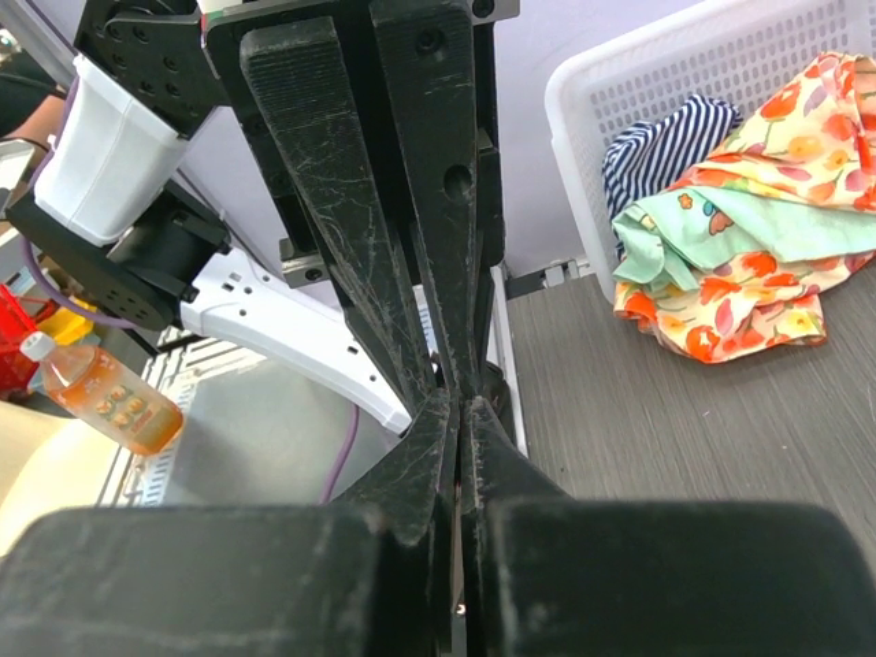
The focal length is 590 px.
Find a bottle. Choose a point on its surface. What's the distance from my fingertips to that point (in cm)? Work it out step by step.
Where the fingertips would meet: pixel (459, 407), depth ≈ 14.9 cm
Bottle: pixel (93, 386), depth ≈ 68.5 cm
Ahead = object depth − fingertip depth = 68.5 − 14.9 = 53.6 cm
Right of the fingertips ≈ -43.8 cm
Down from the fingertips ≈ 4.1 cm
Distance = √(ahead² + right² + down²) = √(53.6² + (-43.8)² + 4.1²) = 69.3 cm
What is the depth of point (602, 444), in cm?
55.4
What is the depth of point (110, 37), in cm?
23.8
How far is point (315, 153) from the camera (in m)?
0.14
